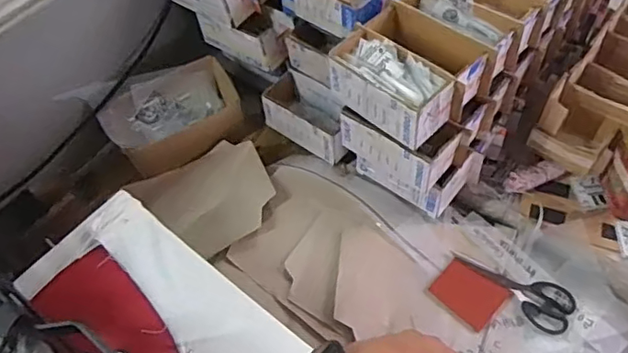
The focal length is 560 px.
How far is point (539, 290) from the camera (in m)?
0.797
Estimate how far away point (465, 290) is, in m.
0.794
